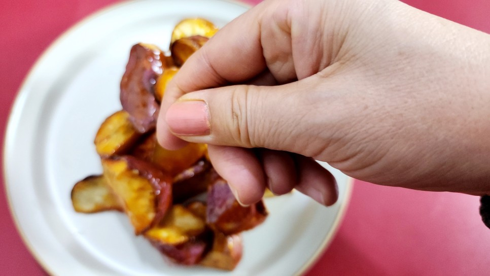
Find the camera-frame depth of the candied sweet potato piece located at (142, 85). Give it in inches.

10.8 inches

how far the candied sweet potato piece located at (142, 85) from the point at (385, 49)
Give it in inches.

5.4 inches

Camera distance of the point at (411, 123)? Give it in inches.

7.4 inches

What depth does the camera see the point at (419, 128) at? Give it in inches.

7.3 inches

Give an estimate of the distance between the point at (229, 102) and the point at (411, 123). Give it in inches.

2.9 inches

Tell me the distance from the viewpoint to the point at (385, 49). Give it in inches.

7.5 inches

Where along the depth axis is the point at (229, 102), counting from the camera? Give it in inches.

8.3 inches

